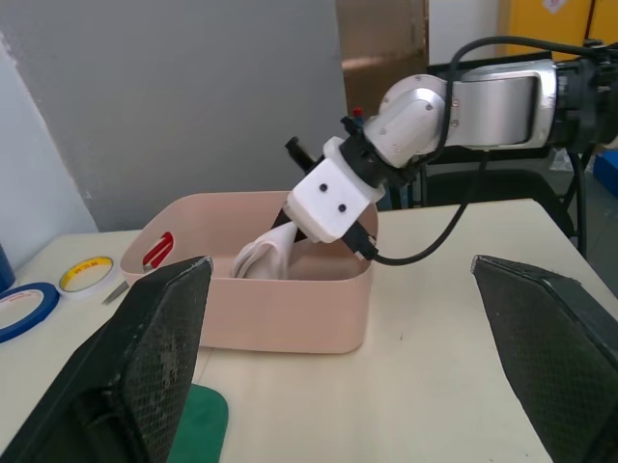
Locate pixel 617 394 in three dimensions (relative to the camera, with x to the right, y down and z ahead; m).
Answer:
(0.047, 0.025, 0.057)

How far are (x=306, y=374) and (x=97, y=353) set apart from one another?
1.026 ft

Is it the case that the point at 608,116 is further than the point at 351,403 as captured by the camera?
No

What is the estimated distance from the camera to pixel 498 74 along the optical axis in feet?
0.834

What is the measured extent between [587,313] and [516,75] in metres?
0.237

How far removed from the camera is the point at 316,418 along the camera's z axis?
0.312 metres

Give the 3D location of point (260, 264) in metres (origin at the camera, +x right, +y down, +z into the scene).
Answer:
(-0.045, 0.033, 0.360)

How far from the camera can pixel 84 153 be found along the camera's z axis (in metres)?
0.703

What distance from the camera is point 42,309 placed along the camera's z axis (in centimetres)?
49.4

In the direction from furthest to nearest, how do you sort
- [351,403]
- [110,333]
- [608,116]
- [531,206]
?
[531,206] → [351,403] → [608,116] → [110,333]

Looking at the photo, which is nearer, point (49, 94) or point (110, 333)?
point (110, 333)

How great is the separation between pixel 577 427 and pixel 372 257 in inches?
8.72

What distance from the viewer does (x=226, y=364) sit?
378 millimetres

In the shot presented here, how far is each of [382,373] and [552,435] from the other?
0.922 feet

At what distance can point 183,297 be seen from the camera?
0.079m

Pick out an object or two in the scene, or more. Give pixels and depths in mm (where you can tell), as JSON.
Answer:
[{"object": "white socks", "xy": [259, 261], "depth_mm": 360}, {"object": "container", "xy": [291, 323]}]

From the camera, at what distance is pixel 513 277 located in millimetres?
81

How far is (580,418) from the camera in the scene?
0.063 meters
